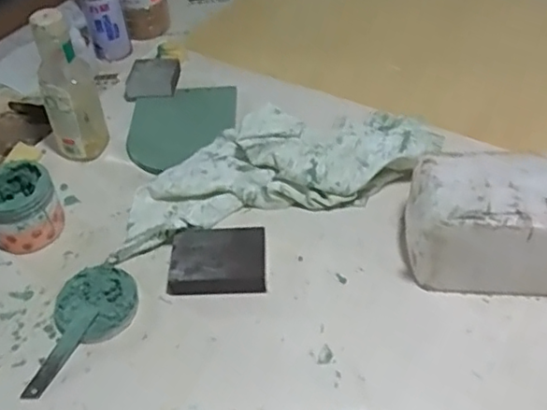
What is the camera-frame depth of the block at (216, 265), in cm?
63.2
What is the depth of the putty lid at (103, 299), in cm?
61.4
